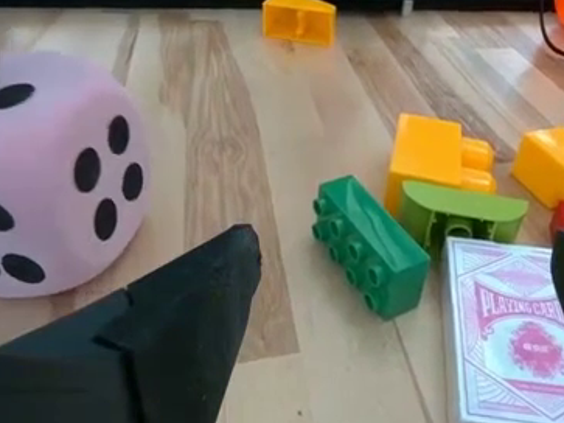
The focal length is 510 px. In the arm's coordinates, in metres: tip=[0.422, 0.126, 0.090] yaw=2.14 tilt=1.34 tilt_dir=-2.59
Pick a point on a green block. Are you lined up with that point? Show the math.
Green block: pixel (370, 243)
Where the gripper would land if lowered straight down: below the picture
Error right in the picture ~ -0.002 m
Error up in the picture ~ 0.081 m
Picture right, in the arm's axes = (cos(yaw), sin(yaw)) = (cos(2.14), sin(2.14)) = (-0.539, 0.842)
Picture up, in the arm's axes = (-sin(yaw), cos(yaw)) = (-0.842, -0.539)
Move = error right * picture right + error up * picture up = -0.002 * (-0.539, 0.842) + 0.081 * (-0.842, -0.539) = (-0.067, -0.045) m
Target = tip + move = (0.422, 0.126) + (-0.067, -0.045) = (0.355, 0.081) m
Distance to move = sqrt((-0.067)**2 + (-0.045)**2) = 0.081 m
Lined up (within 0.02 m)? 0.081 >= 0.02, so no
